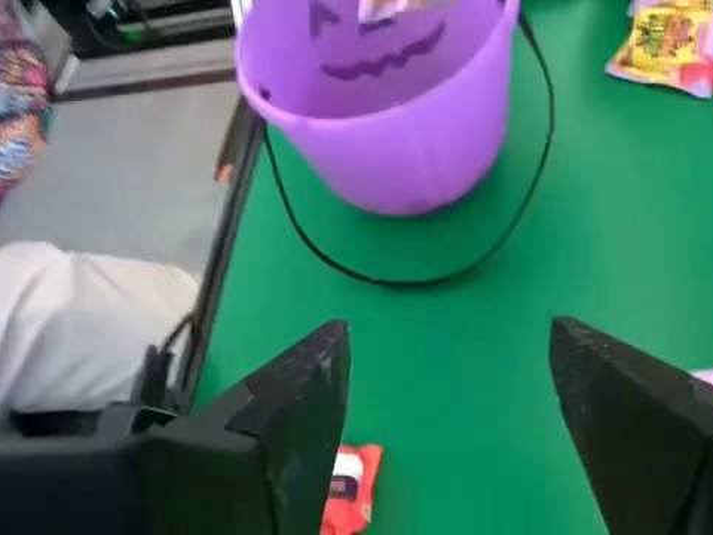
[request] Is the red KitKat packet seen at [348, 511] less than 0.1 metres away from the gripper tips or not? (Y/N)
[reply] N
